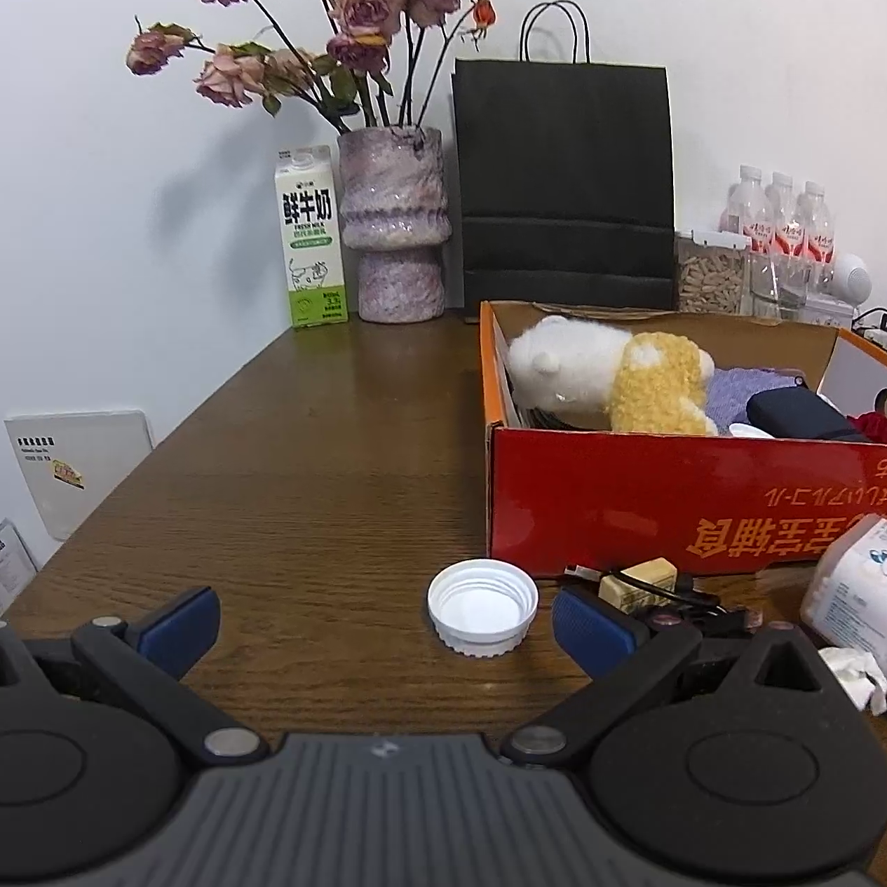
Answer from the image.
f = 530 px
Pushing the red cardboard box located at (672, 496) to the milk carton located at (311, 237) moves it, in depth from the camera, farther
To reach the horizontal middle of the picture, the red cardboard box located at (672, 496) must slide left.
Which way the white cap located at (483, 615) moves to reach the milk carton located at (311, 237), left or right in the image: left.
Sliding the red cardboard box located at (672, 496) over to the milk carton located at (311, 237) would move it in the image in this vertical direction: up.
